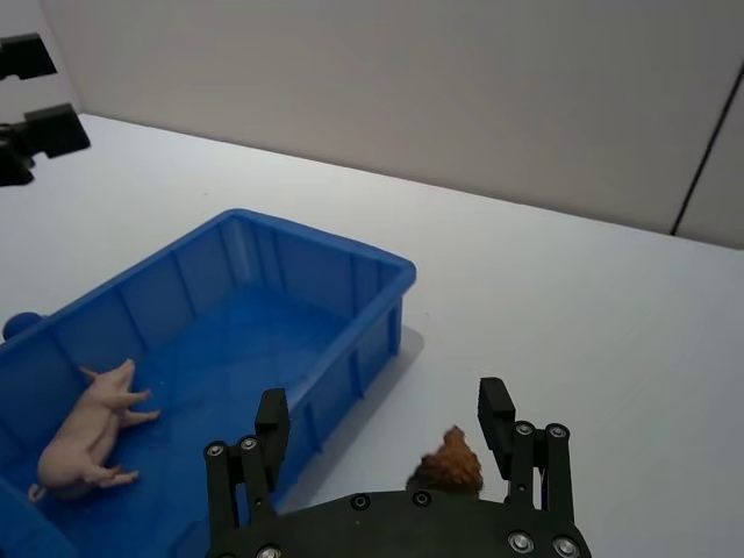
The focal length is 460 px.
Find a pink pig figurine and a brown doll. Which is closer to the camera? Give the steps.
Pink pig figurine: at (87, 423), depth: about 26.5 cm
Brown doll: at (449, 465), depth: about 20.0 cm
Compare the depths: 20.0 < 26.5
Closer to the camera: brown doll
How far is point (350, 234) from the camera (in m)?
0.49
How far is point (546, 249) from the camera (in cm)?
45.3
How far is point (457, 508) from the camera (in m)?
0.11
